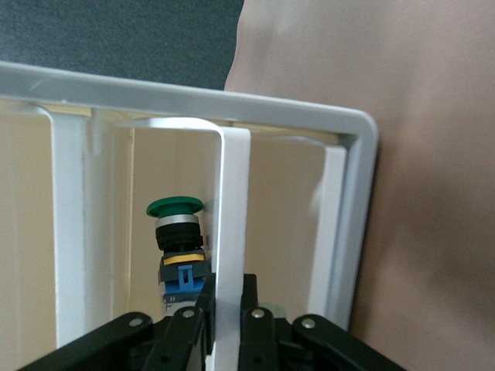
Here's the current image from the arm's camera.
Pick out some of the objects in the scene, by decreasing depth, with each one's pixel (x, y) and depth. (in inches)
- white plastic bin: [284, 186], 10.1 in
- green push button switch: [168, 206], 7.8 in

